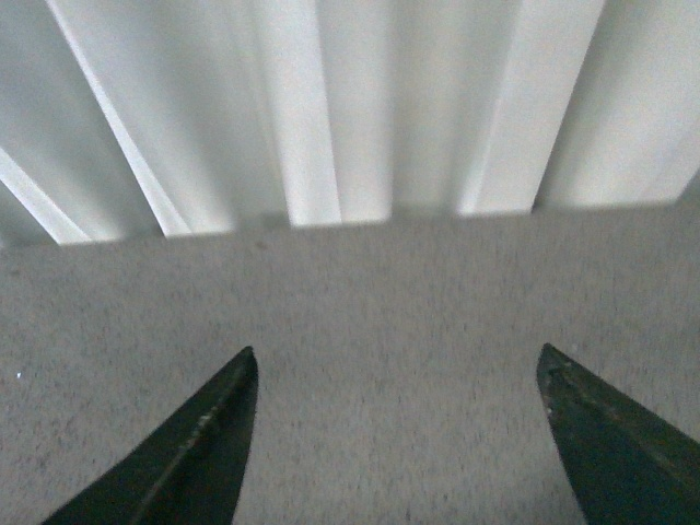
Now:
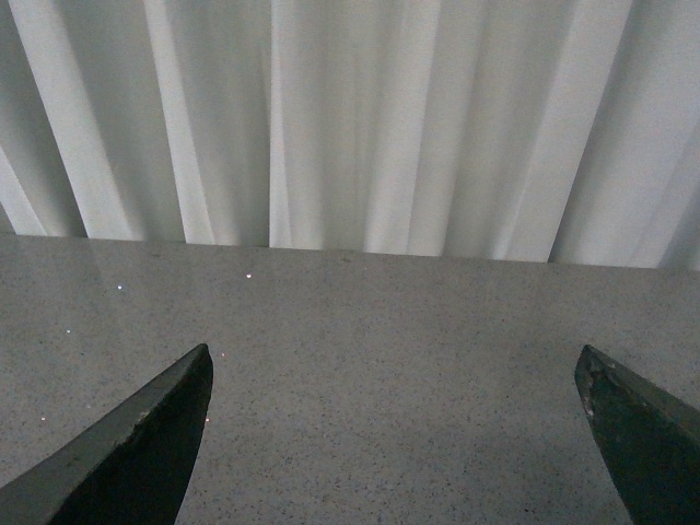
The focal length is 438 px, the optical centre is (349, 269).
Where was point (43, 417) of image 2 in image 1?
out of view
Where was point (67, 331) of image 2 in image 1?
out of view
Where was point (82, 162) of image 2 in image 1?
out of view
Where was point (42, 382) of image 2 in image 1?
out of view
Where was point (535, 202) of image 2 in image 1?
[512, 142]
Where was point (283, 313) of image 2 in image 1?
[175, 357]
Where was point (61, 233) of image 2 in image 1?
out of view
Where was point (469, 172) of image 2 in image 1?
[413, 108]
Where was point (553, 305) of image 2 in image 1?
[538, 289]
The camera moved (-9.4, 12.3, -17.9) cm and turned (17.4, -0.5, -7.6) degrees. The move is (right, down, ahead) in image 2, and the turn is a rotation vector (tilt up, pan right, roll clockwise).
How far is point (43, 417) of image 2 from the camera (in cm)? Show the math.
Match in image 1: out of view, so can't triangulate
Depth by eye ≈ 40.1 cm
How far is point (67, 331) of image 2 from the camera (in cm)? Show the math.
Match in image 1: out of view, so can't triangulate
Depth by eye ≈ 50.5 cm
